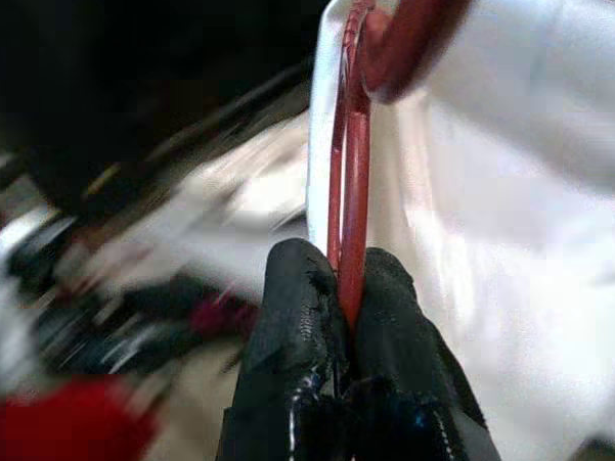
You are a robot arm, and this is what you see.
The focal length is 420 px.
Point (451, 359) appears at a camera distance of 0.063 m.
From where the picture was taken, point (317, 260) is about 0.076 m away.
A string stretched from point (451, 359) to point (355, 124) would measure 0.044 m.
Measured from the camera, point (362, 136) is 0.078 m away.
